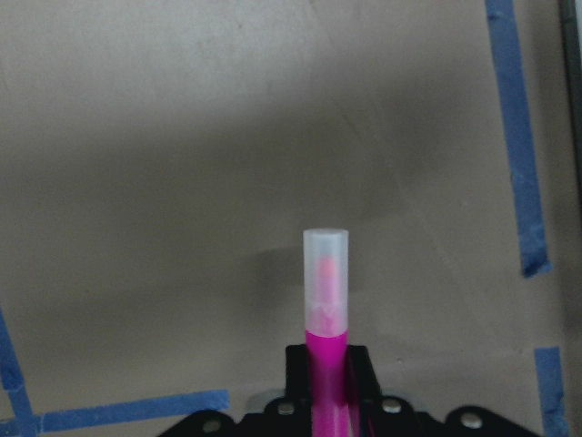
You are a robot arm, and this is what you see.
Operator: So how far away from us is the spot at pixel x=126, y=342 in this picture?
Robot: About 7.5 inches.
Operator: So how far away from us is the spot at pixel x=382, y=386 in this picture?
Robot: About 7.1 inches.
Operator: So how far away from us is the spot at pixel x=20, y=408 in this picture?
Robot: About 8.0 inches.
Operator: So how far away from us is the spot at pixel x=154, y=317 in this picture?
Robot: About 7.4 inches.
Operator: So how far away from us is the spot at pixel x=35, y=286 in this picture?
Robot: About 7.5 inches.
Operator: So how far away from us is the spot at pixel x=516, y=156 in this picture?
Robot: About 6.3 inches.
